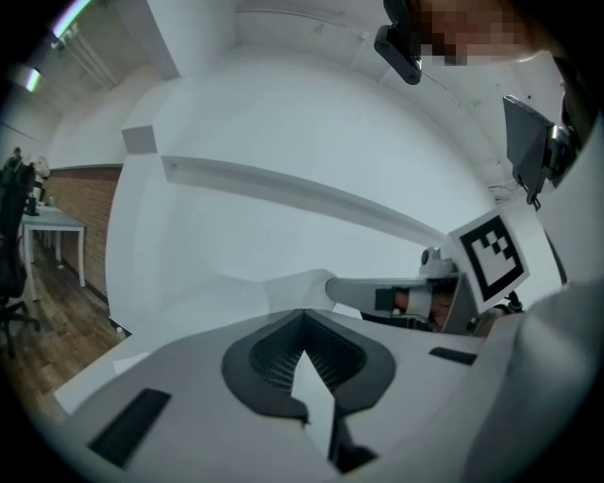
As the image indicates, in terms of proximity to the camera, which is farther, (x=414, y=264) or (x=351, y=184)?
(x=414, y=264)

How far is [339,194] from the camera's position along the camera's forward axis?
1.012 m

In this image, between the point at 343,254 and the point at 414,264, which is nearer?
the point at 343,254

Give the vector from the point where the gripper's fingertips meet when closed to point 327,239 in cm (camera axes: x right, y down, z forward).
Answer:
(18.2, -6.1, 98.6)

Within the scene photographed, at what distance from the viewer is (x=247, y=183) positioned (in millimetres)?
988

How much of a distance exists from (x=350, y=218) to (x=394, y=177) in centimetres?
52.5

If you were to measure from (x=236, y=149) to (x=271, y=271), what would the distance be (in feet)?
2.917

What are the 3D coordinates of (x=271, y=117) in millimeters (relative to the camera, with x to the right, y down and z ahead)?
(-229, -901, 841)

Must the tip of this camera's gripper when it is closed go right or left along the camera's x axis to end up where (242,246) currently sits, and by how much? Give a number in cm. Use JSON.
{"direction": "left", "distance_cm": 44.7}

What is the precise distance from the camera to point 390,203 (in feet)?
3.289

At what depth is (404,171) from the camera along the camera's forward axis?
1.041m

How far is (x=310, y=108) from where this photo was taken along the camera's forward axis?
0.890 meters

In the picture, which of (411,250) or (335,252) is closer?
(335,252)

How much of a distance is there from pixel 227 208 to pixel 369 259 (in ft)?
3.979

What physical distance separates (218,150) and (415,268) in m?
2.040

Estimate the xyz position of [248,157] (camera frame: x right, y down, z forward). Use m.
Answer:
(-0.352, -0.545, 0.823)

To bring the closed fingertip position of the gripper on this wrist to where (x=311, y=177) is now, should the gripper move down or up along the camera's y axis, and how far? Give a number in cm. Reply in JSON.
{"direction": "up", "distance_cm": 46.6}

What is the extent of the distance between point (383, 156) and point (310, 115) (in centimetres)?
68.2

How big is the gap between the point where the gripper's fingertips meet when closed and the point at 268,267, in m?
0.959

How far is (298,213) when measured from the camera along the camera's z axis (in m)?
1.059

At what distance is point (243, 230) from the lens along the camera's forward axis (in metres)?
0.989

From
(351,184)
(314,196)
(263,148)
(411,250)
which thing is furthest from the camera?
(411,250)

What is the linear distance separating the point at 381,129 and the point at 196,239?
181.7cm

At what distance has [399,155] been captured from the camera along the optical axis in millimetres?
1037

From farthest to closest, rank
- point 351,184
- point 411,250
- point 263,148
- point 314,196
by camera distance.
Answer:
point 411,250 → point 314,196 → point 351,184 → point 263,148

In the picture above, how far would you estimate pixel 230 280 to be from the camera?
0.930m

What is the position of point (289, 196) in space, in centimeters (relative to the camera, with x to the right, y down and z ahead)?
(-10.1, -32.9, 104.5)
